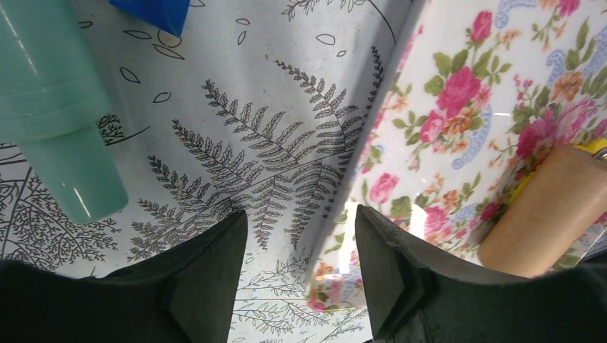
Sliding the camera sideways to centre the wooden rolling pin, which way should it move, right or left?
Right.
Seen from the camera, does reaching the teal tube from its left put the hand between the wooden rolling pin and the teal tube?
No.
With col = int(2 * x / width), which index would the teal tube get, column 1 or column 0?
Column 0.
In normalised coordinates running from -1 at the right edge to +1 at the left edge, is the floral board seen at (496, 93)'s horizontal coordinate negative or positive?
Negative.
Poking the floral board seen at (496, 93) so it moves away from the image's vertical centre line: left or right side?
Left.
